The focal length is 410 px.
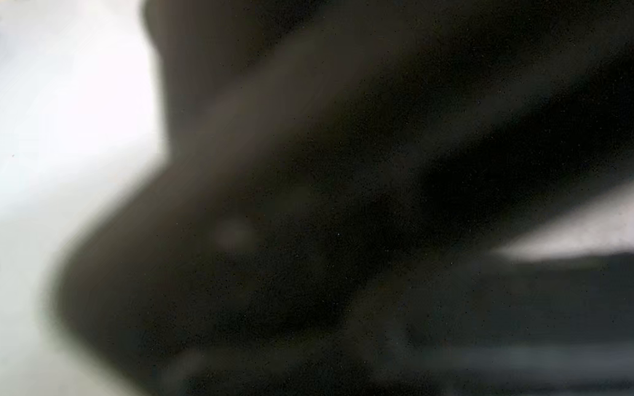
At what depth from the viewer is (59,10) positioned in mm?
379

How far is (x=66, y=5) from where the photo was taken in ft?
1.260

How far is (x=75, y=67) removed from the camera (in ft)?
1.031

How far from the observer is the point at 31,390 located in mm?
167

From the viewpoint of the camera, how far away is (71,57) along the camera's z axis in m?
0.323

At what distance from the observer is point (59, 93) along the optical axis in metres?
0.292

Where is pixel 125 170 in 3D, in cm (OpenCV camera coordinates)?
(-10.6, -1.6, 24.1)

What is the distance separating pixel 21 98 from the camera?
290 millimetres

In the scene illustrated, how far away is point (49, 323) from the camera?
0.183 meters

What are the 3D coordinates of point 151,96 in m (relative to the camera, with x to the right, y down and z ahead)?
(-0.111, -0.066, 0.287)

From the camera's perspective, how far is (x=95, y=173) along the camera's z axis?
0.787 ft

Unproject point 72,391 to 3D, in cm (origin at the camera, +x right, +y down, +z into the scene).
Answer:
(-8.9, 6.6, 16.6)
